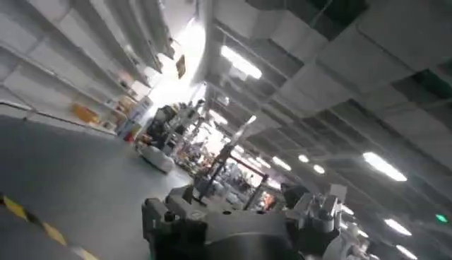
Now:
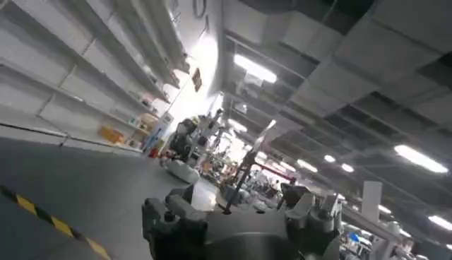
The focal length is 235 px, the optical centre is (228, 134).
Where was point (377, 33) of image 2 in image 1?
[360, 43]
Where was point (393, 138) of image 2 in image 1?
[363, 145]
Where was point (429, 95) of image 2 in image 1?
[399, 108]
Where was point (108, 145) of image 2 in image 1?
[79, 124]
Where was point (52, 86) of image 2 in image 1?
[19, 55]
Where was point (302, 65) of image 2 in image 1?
[287, 65]
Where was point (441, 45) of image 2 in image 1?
[414, 63]
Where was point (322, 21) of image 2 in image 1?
[310, 24]
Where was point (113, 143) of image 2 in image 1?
[85, 122]
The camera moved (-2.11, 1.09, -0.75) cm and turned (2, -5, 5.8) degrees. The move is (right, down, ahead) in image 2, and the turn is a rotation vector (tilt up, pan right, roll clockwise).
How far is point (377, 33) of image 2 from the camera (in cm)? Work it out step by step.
Same point in image 1: (360, 43)
Lens distortion: small
With the camera's turn undone = (360, 43) rotated by (-2, 5, -5.8) degrees = (376, 33)
Disparity in x = 376 − 377 = -1 px, too small to triangulate
Depth by eye ≈ 312.3 cm
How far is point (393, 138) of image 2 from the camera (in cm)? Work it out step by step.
Same point in image 1: (363, 145)
Lens distortion: small
With the camera's turn undone = (363, 145) rotated by (-2, 5, -5.8) degrees = (393, 138)
Disparity in x = 393 − 393 = 0 px, too small to triangulate
Depth by eye ≈ 566.8 cm
